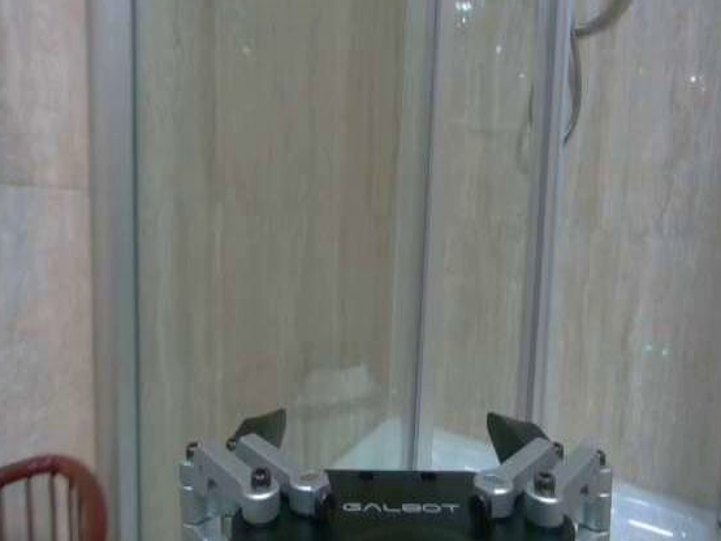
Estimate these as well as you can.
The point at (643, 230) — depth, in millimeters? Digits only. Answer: 876
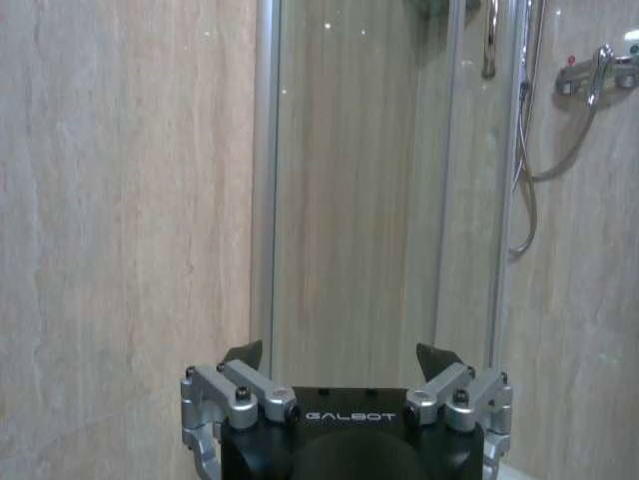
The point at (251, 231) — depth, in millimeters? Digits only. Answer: 644
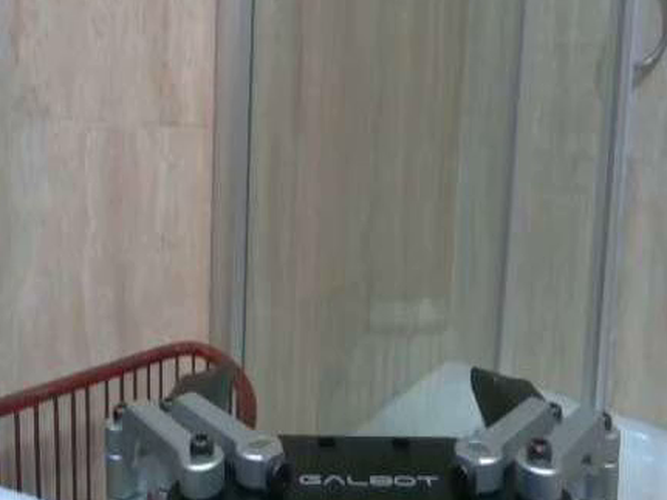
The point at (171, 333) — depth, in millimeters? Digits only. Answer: 594
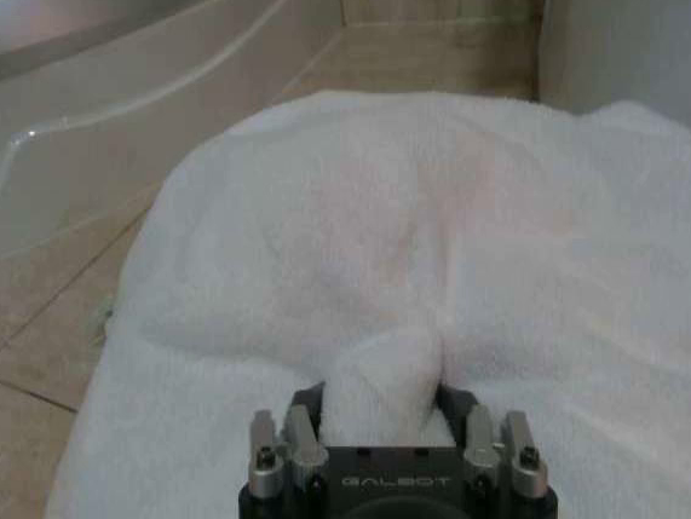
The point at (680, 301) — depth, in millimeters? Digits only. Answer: 175
